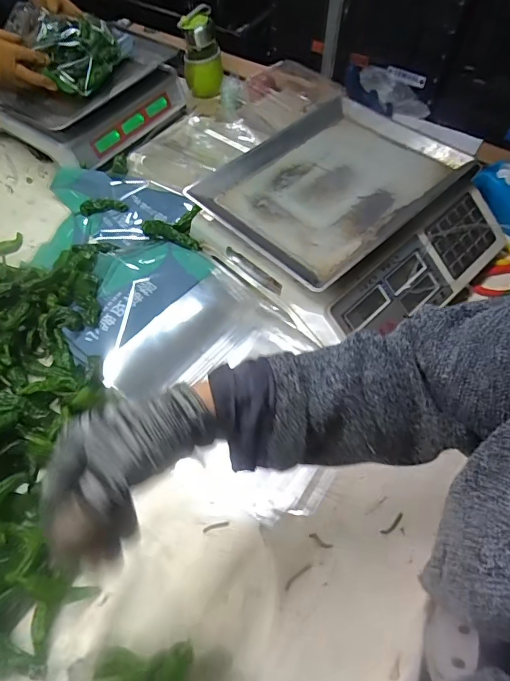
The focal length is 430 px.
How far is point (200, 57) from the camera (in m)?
0.874
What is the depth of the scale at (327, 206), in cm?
63.5
